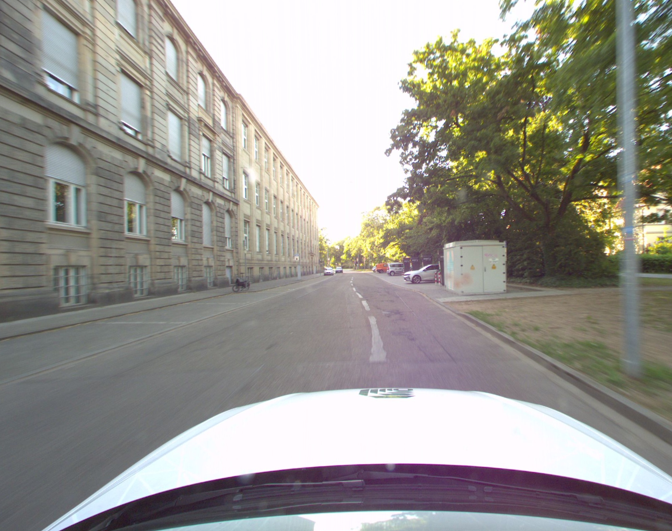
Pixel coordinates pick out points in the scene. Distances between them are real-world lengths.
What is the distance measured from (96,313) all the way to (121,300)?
3089mm

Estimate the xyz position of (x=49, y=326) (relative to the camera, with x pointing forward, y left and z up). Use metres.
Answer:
(9.89, 7.38, -1.59)

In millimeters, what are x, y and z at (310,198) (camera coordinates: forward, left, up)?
(66950, 4542, 13141)

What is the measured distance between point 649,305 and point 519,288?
896 centimetres

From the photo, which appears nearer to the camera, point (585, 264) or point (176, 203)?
point (585, 264)

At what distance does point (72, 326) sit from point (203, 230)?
549 inches

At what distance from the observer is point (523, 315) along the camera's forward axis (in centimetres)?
801

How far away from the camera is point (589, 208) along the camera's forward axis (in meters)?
20.1

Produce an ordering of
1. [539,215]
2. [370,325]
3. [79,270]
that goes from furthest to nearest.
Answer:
[539,215]
[79,270]
[370,325]

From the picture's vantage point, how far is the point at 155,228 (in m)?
17.8

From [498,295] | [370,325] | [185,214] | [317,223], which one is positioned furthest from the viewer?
[317,223]

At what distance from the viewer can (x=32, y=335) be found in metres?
9.11

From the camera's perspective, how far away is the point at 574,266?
14.6 m

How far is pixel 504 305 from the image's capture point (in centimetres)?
1013

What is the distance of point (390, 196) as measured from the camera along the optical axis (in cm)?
1990

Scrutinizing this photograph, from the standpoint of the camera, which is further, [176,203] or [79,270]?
[176,203]

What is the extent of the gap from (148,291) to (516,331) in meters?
16.8

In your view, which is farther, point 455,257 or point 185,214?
point 185,214

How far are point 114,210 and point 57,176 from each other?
2290 mm

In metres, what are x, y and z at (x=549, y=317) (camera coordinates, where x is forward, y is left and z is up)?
(7.39, -5.21, -1.25)

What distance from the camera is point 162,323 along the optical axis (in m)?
10.5

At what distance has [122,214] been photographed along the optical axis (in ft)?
51.1

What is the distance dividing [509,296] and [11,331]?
14.9 meters
